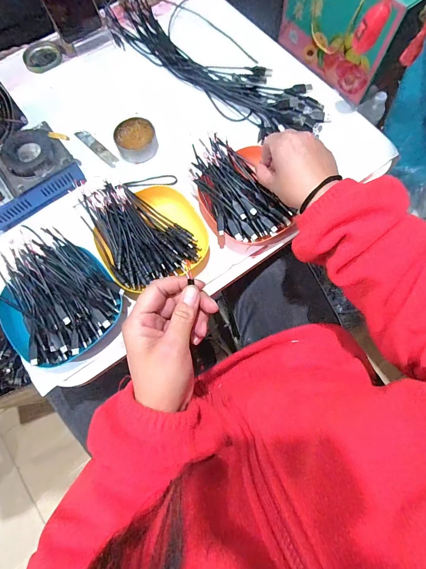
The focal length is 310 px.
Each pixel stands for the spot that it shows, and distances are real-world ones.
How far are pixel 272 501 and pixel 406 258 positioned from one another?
0.246m

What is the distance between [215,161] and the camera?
0.428 m

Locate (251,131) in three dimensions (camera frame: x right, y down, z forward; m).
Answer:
(0.061, -0.241, 0.495)

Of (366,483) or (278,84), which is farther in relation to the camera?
(278,84)

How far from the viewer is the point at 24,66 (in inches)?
21.89

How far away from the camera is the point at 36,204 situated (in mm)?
453

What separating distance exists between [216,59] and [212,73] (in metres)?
0.029

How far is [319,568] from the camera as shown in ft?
0.590

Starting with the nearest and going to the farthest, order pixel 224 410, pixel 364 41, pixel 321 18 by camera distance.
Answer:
1. pixel 224 410
2. pixel 364 41
3. pixel 321 18

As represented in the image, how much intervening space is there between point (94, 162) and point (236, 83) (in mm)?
263

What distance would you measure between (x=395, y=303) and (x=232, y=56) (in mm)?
483

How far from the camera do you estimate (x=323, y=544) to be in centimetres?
18.8

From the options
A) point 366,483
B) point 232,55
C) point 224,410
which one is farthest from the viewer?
point 232,55

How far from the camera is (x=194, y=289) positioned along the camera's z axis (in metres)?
0.286

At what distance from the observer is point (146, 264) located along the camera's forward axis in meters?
0.394

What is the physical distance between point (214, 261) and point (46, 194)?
26.1 centimetres

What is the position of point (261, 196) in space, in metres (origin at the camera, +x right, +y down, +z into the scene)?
(0.065, -0.118, 0.423)

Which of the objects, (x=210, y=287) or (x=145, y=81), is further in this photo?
(x=145, y=81)

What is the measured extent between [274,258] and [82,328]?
11.00 inches

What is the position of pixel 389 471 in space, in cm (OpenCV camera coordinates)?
(11.8, 12.5, 21.0)

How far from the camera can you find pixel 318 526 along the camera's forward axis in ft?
0.645

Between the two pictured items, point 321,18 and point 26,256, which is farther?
point 321,18

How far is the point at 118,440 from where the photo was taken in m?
0.258
